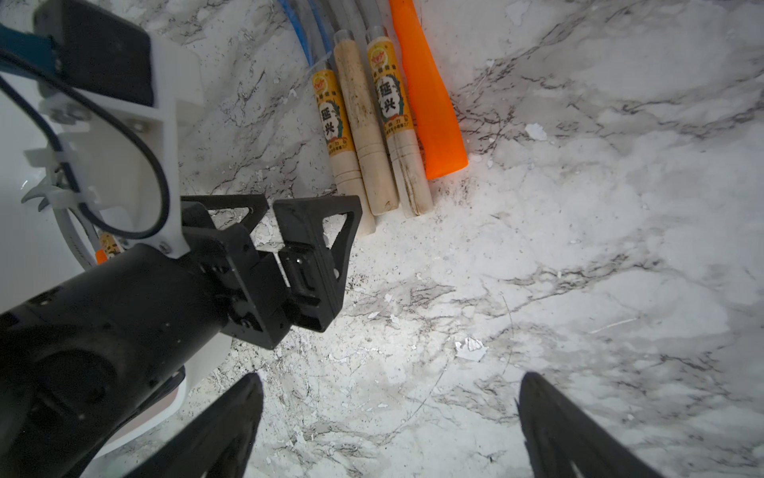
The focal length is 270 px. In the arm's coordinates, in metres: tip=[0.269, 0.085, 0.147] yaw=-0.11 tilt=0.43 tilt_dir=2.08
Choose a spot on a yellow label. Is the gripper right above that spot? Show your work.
Yellow label: at (327, 92)
Where the gripper would land: (427, 279)
Error right in the image ≈ -0.080 m
Error up in the image ≈ 0.144 m
Image right, in the arm's axes = (cos(yaw), sin(yaw)) = (cos(-0.11), sin(-0.11)) = (0.994, -0.110)
Image up, in the arm's axes = (-sin(yaw), cos(yaw)) = (0.110, 0.994)
Move = error right × image right + error up × image up = -0.080 × (0.994, -0.110) + 0.144 × (0.110, 0.994) = (-0.064, 0.152) m
New position = tip + move = (0.269, 0.085) + (-0.064, 0.152) = (0.205, 0.237) m
Distance to move = √((-0.064)² + 0.152²) = 0.165 m
Lined up (within 0.02 m)? 0.165 ≥ 0.02, so no
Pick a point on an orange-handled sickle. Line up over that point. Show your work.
Orange-handled sickle: at (439, 130)
Where the gripper would land: (427, 279)
Error right in the image ≈ 0.009 m
Error up in the image ≈ 0.112 m
Image right, in the arm's axes = (cos(yaw), sin(yaw)) = (cos(-0.11), sin(-0.11)) = (0.994, -0.110)
Image up, in the arm's axes = (-sin(yaw), cos(yaw)) = (0.110, 0.994)
Move = error right × image right + error up × image up = 0.009 × (0.994, -0.110) + 0.112 × (0.110, 0.994) = (0.021, 0.110) m
New position = tip + move = (0.269, 0.085) + (0.021, 0.110) = (0.290, 0.195) m
Distance to move = √(0.021² + 0.110²) = 0.112 m
Lined up to begin with (within 0.02 m)? 0.112 ≥ 0.02, so no
